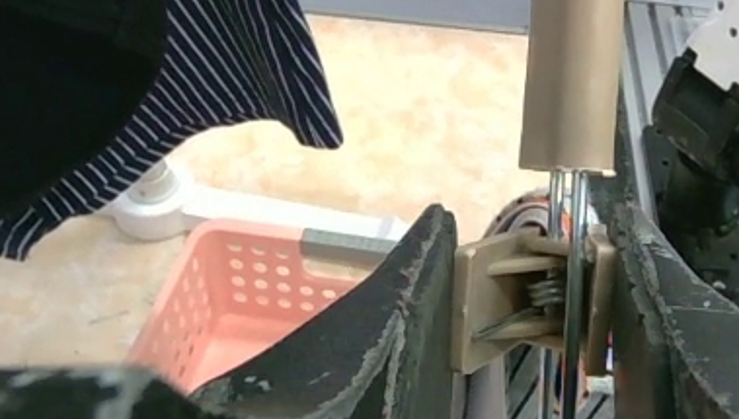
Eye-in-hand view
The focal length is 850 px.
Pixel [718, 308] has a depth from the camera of 9 centimeters.
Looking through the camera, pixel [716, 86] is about 53 centimeters away.
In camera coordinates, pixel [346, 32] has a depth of 83 centimeters.
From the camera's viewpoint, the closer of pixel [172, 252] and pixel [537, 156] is pixel [537, 156].
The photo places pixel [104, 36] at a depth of 31 centimeters.
